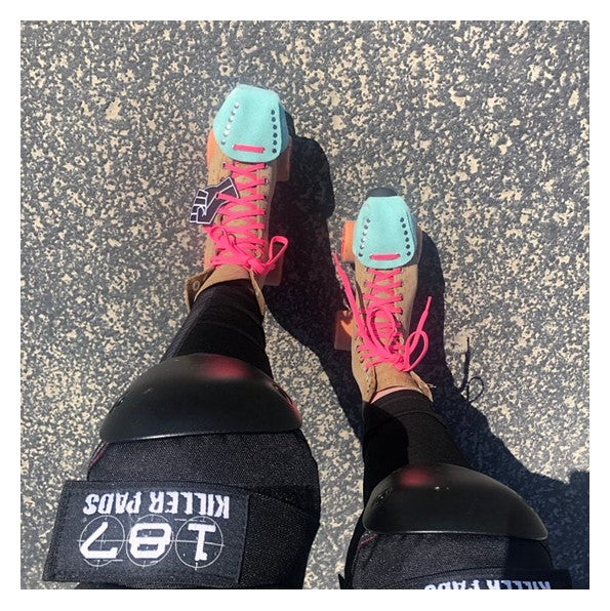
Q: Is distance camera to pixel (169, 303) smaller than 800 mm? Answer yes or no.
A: No.
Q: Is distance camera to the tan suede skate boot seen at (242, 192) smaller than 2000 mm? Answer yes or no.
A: Yes.
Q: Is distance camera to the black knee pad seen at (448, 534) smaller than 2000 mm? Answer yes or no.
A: Yes.
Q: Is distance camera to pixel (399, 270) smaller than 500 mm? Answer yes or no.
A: No.
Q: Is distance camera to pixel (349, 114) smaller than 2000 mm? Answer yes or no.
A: Yes.
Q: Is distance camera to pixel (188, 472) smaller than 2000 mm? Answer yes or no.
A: Yes.
